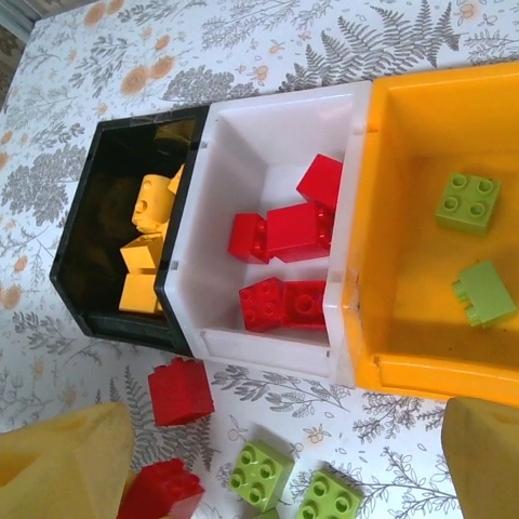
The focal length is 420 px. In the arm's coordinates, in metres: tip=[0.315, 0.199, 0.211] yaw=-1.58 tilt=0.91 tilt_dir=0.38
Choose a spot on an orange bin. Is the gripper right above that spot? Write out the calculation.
Orange bin: pixel (474, 383)
Where the gripper would land: (426, 422)
Error right in the image: about 0.033 m
Error up in the image: about 0.018 m
Image right, in the arm's axes = (cos(yaw), sin(yaw)) = (cos(-1.58), sin(-1.58)) = (-0.009, -1.000)
Image up, in the arm's axes = (-sin(yaw), cos(yaw)) = (1.000, -0.009)
Move = error right * image right + error up * image up = 0.033 * (-0.009, -1.000) + 0.018 * (1.000, -0.009) = (0.018, -0.033) m
New position = tip + move = (0.315, 0.199) + (0.018, -0.033) = (0.333, 0.166) m
Length of the move = sqrt(0.018^2 + (-0.033)^2) = 0.038 m
Lined up (within 0.02 m)? 0.038 >= 0.02, so no
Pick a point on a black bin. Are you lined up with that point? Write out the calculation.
Black bin: pixel (107, 293)
Where the gripper would land: (426, 422)
Error right in the image: about -0.249 m
Error up in the image: about 0.111 m
Image right, in the arm's axes = (cos(yaw), sin(yaw)) = (cos(-1.58), sin(-1.58)) = (-0.009, -1.000)
Image up, in the arm's axes = (-sin(yaw), cos(yaw)) = (1.000, -0.009)
Move = error right * image right + error up * image up = -0.249 * (-0.009, -1.000) + 0.111 * (1.000, -0.009) = (0.113, 0.248) m
New position = tip + move = (0.315, 0.199) + (0.113, 0.248) = (0.428, 0.447) m
Length of the move = sqrt(0.113^2 + 0.248^2) = 0.273 m
Lined up (within 0.02 m)? 0.273 >= 0.02, so no
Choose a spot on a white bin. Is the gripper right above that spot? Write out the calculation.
White bin: pixel (258, 123)
Where the gripper would land: (426, 422)
Error right in the image: about -0.077 m
Error up in the image: about 0.200 m
Image right, in the arm's axes = (cos(yaw), sin(yaw)) = (cos(-1.58), sin(-1.58)) = (-0.009, -1.000)
Image up, in the arm's axes = (-sin(yaw), cos(yaw)) = (1.000, -0.009)
Move = error right * image right + error up * image up = -0.077 * (-0.009, -1.000) + 0.200 * (1.000, -0.009) = (0.201, 0.075) m
New position = tip + move = (0.315, 0.199) + (0.201, 0.075) = (0.516, 0.274) m
Length of the move = sqrt(0.201^2 + 0.075^2) = 0.215 m
Lined up (within 0.02 m)? 0.215 >= 0.02, so no
